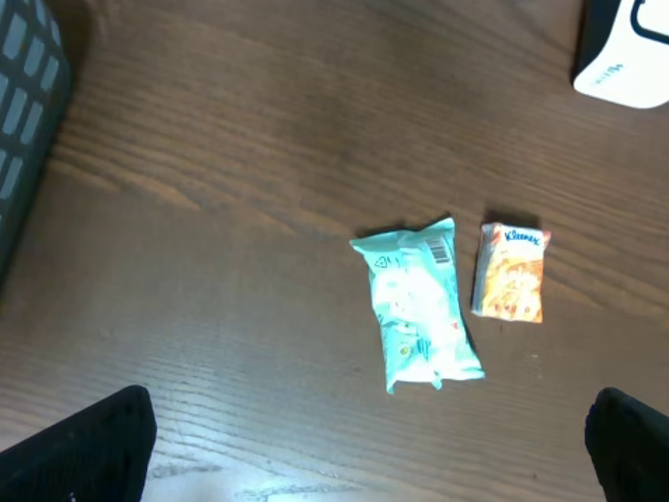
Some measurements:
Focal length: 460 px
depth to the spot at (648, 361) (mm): 382
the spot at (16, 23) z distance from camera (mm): 254
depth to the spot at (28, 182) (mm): 331
